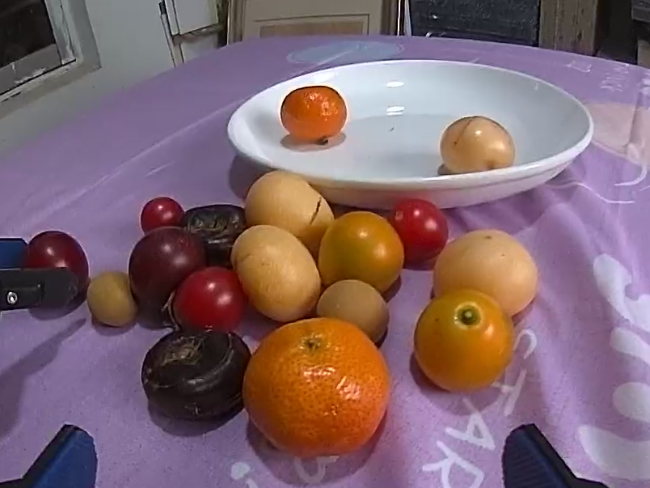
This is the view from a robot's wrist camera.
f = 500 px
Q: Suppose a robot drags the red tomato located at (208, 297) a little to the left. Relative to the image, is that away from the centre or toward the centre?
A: Away from the centre
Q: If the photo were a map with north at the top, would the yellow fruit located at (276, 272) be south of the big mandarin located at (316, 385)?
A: No
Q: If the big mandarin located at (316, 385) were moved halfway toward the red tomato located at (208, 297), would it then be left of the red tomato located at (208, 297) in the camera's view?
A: No
